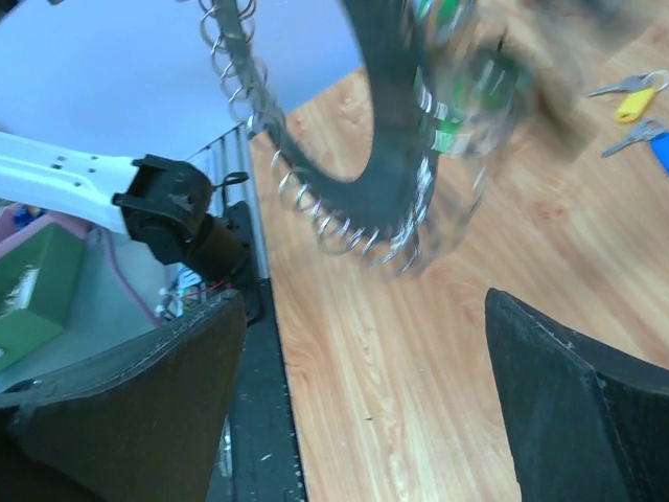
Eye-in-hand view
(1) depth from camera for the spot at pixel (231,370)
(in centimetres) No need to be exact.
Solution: 14
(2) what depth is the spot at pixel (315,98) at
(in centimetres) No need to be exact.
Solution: 68
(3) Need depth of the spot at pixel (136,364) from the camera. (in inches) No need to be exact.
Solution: 4
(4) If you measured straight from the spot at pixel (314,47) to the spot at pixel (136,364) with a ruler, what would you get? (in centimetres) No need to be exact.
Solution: 68
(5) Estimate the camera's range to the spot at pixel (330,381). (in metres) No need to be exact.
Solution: 0.39
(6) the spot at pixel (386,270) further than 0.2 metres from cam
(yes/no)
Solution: yes
